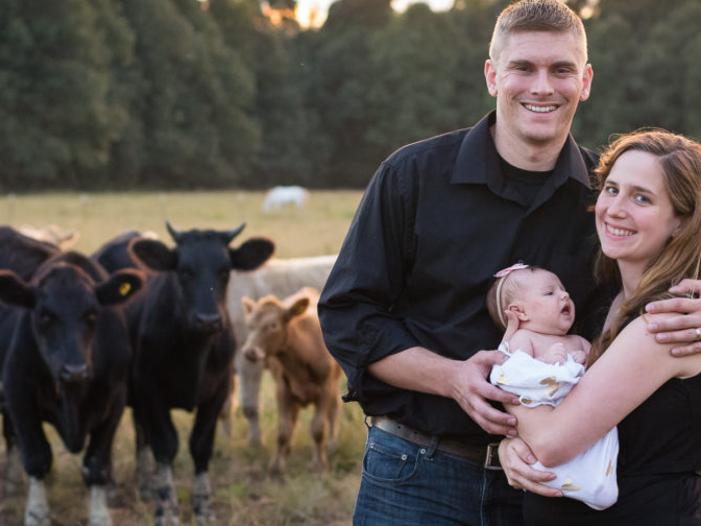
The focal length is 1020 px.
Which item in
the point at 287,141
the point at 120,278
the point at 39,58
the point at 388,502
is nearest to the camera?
the point at 388,502

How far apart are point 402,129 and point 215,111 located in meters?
11.3

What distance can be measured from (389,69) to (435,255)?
62.2m

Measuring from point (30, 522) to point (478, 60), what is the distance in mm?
61427

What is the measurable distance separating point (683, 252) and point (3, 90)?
50194 mm

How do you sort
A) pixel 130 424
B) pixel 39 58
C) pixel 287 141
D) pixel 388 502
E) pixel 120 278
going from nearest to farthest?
pixel 388 502
pixel 120 278
pixel 130 424
pixel 39 58
pixel 287 141

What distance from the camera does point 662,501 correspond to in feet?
8.39

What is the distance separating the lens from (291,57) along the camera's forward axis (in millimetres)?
67035

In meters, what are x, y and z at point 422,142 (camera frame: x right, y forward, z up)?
(0.23, 3.22, 0.38)

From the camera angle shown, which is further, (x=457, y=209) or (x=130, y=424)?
(x=130, y=424)

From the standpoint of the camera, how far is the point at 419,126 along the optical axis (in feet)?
204

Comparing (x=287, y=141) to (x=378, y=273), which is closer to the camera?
(x=378, y=273)

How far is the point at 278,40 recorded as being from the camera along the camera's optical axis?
65566 millimetres

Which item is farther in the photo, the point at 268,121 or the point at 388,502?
the point at 268,121

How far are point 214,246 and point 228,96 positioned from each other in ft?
178

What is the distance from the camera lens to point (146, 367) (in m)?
7.04

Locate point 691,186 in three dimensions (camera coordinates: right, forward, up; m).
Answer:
(0.90, 2.69, 0.20)

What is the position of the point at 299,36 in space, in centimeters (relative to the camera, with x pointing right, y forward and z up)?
(-341, 6944, 1531)

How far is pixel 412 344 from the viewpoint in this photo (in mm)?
2905

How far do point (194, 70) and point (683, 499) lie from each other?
57691 millimetres

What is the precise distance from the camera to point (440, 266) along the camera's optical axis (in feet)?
9.87

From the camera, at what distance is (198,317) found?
6.71 m

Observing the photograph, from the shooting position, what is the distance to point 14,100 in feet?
162
